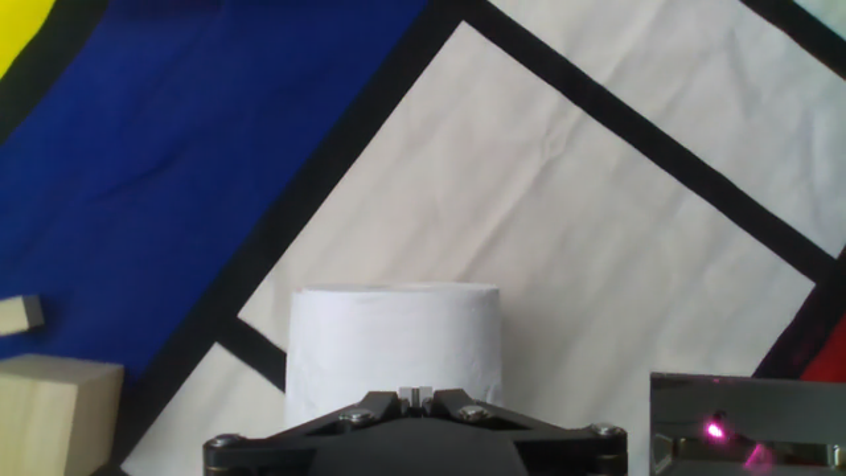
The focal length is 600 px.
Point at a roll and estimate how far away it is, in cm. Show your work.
Location: (380, 337)
Edges: (288, 356), (499, 351)
Apparent span = √((499 - 288)² + (356 - 351)²) = 211 px
Physical span ≈ 10.9 cm
Depth = focal length · physical span / apparent span = 600 · 10.9 / 211 = 31.0 cm
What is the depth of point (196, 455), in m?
0.377
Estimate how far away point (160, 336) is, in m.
0.379
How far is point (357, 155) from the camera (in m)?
0.390
